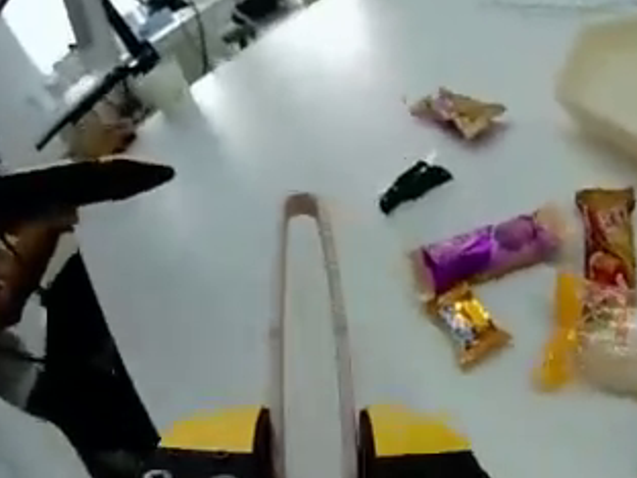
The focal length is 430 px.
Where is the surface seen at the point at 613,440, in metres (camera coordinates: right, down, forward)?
(0.118, 0.084, 0.131)

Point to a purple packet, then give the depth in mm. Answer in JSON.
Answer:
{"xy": [488, 250], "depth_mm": 209}

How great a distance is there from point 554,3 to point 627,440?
0.483 meters

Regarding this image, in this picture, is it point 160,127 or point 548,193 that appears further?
point 160,127

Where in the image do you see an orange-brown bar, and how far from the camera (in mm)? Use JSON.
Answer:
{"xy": [605, 237], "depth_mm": 182}

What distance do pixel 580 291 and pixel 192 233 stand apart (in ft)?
1.001

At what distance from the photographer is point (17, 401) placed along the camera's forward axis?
594mm

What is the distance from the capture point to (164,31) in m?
1.954

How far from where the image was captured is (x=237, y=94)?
1.920 ft

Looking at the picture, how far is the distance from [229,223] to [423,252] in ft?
0.591

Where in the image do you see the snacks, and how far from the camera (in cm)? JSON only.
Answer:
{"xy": [615, 315], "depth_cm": 14.7}

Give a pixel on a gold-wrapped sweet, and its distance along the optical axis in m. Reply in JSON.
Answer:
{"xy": [472, 323], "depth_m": 0.194}

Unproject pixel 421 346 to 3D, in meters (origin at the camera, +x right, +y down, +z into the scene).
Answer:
(0.051, 0.053, 0.206)

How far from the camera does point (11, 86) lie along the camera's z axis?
3117mm

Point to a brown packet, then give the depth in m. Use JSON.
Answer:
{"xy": [462, 113], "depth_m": 0.296}

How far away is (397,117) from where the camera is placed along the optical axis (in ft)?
1.186

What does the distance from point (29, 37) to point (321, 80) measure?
4.054 m

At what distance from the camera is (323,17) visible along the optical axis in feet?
2.388

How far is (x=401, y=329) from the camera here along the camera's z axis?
218mm

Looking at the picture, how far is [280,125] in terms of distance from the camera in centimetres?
44.8

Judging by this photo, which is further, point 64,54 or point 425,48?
point 64,54

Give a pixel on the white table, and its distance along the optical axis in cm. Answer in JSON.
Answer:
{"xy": [268, 131], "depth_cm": 45.2}

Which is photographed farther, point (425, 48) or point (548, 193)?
point (425, 48)
